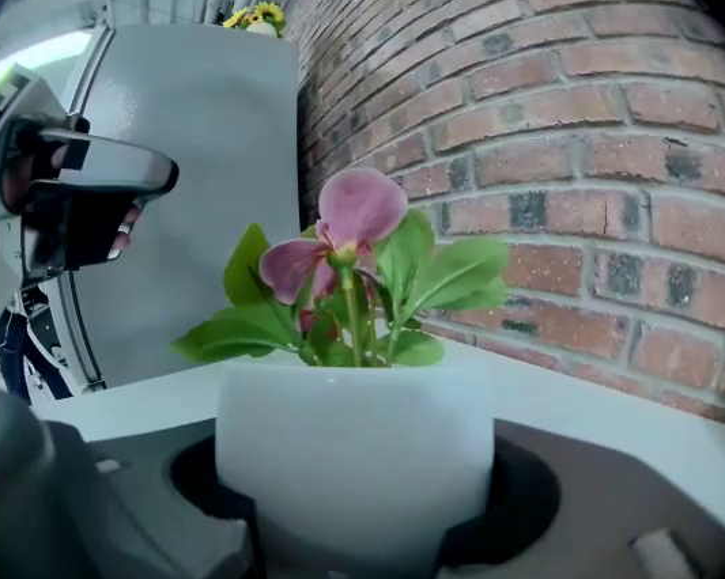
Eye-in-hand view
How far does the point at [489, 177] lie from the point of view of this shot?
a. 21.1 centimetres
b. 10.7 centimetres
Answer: a. 21.1 centimetres
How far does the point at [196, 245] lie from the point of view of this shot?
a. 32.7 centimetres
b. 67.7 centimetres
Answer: a. 32.7 centimetres
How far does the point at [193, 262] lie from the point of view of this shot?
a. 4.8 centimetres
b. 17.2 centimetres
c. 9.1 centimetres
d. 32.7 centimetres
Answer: d. 32.7 centimetres
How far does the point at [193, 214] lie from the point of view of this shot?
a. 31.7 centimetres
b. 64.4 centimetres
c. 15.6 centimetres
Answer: a. 31.7 centimetres
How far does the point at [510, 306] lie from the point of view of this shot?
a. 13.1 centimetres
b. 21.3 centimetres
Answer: b. 21.3 centimetres
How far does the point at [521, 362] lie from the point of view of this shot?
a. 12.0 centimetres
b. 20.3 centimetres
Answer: b. 20.3 centimetres
